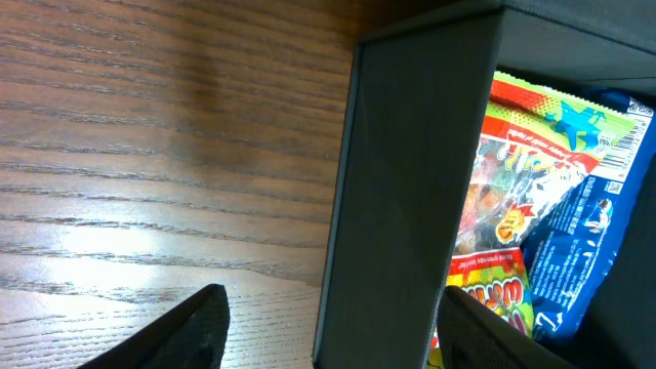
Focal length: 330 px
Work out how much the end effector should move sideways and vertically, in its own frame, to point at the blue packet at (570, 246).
right 14.4 centimetres and down 4.9 centimetres
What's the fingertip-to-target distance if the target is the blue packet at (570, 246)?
17.7 centimetres
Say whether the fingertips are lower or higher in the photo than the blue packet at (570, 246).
lower
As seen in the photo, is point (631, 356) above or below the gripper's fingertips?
below
